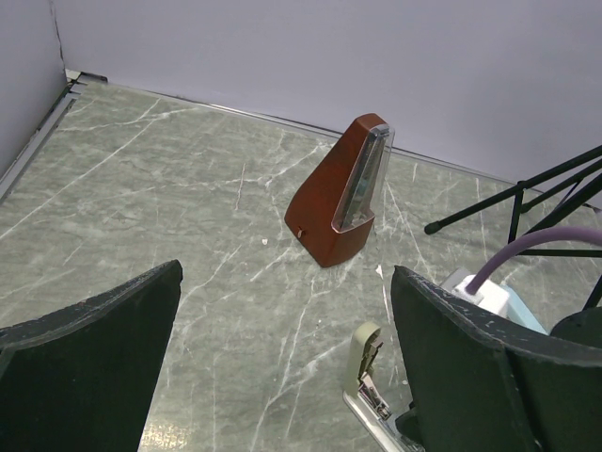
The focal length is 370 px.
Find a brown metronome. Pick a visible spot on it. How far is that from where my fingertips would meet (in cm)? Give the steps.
Where the fingertips would meet: at (285, 272), depth: about 14.9 cm
Brown metronome: at (329, 216), depth: about 48.0 cm
Ahead = object depth - fingertip depth = 48.0 - 14.9 = 33.1 cm
Right of the fingertips: about 4.5 cm
Down from the fingertips: about -3.4 cm
Distance = sqrt(ahead^2 + right^2 + down^2) = sqrt(33.1^2 + 4.5^2 + (-3.4)^2) = 33.6 cm
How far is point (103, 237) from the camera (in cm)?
45.5
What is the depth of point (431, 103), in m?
0.699
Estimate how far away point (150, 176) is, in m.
0.535
